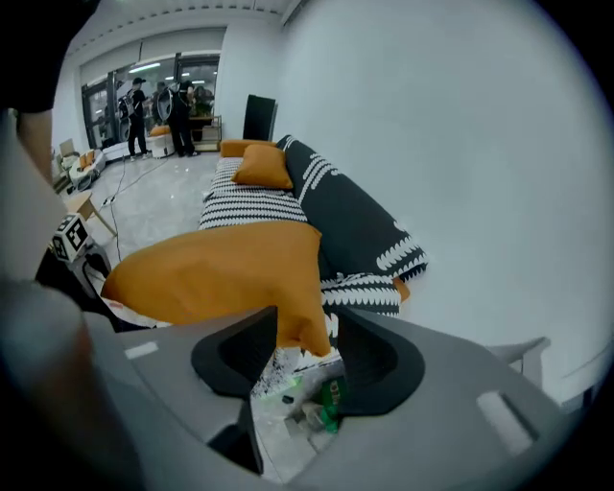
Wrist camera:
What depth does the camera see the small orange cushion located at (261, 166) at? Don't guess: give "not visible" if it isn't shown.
Around 86.2 centimeters.
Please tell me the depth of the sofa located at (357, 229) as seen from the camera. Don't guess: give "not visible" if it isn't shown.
Around 52.4 centimeters.
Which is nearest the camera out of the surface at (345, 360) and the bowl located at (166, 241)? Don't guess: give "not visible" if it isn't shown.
not visible
